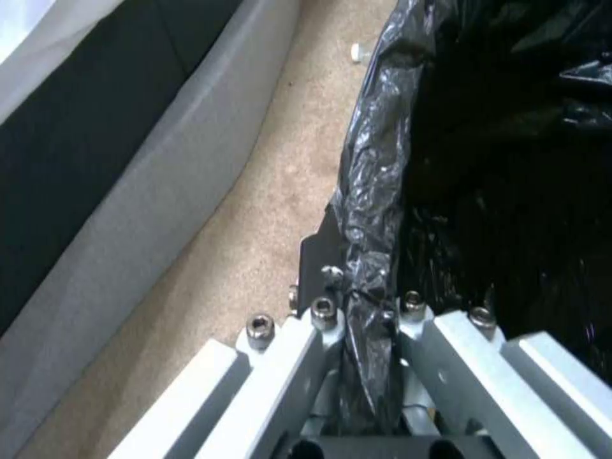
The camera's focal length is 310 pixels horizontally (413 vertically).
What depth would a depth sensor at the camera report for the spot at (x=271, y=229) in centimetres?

54.9 cm.

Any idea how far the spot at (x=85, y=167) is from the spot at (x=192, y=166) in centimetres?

16.6 cm.

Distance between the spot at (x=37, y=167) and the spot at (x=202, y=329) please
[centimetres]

25.8 cm.

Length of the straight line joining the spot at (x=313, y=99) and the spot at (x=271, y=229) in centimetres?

28.7 cm.

